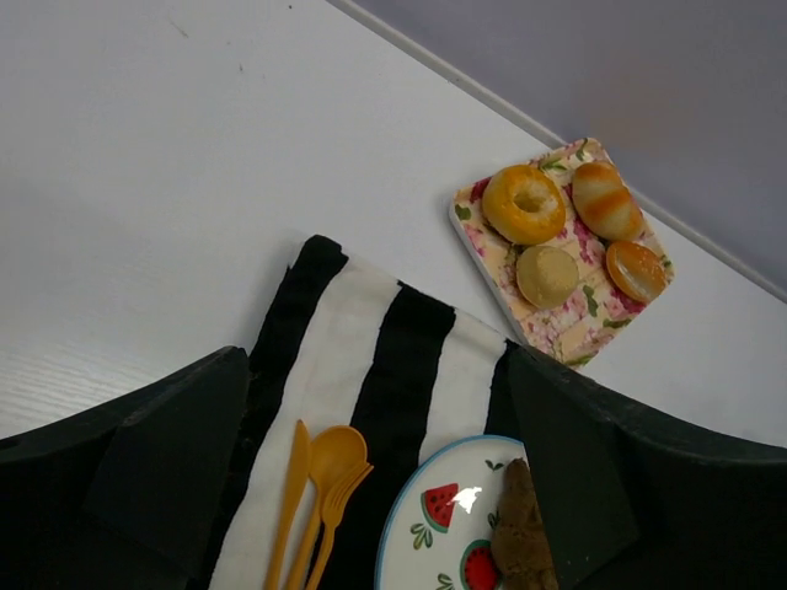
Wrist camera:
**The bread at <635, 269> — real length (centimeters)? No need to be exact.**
Around 8 centimeters long.

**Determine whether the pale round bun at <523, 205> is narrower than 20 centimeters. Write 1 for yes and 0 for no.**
1

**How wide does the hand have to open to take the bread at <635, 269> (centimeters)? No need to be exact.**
Approximately 5 centimeters.

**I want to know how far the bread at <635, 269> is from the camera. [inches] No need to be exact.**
I'd say 21 inches.

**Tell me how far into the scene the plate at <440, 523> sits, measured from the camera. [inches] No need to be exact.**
Somewhere near 14 inches.

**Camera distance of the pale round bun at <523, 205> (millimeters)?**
About 488 millimeters.

